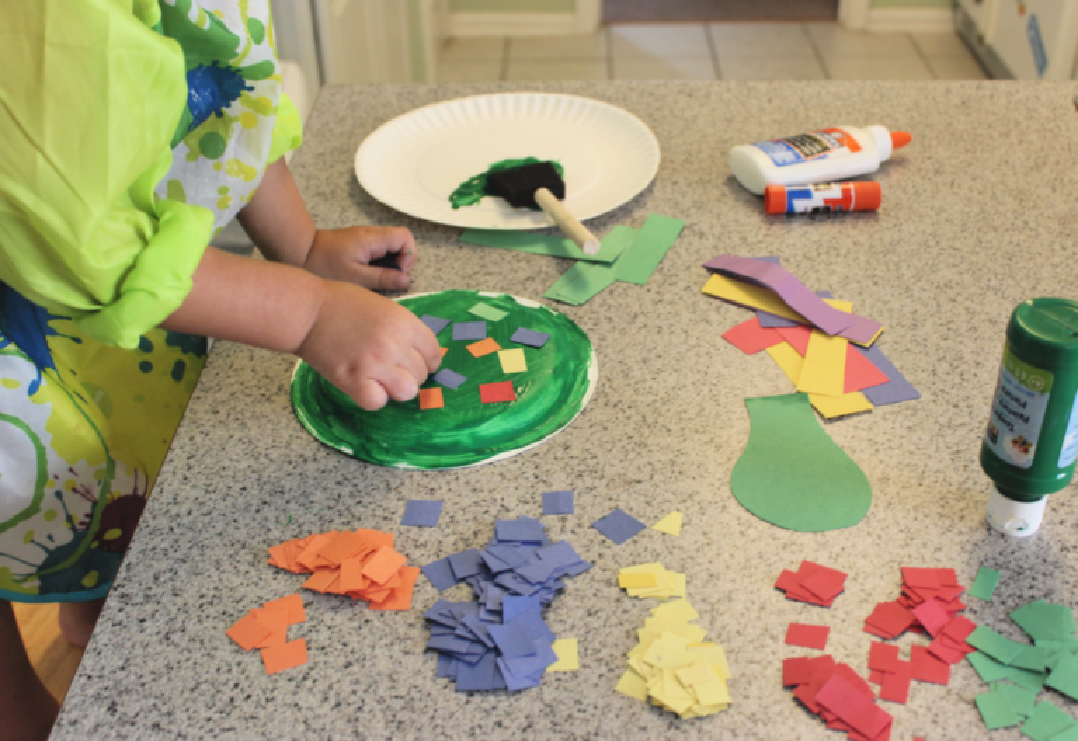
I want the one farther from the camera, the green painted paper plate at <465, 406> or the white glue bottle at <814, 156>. white glue bottle
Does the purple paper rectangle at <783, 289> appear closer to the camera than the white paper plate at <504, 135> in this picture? Yes.
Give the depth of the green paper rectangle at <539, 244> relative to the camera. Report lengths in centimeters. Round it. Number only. 95
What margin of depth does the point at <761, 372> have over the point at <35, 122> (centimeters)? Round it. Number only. 14
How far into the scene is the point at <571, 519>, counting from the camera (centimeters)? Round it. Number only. 73
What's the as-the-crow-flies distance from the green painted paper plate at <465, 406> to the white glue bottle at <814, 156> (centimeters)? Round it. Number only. 37
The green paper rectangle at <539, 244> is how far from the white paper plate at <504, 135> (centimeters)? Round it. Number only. 16
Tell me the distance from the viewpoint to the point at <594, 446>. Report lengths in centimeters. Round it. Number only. 78
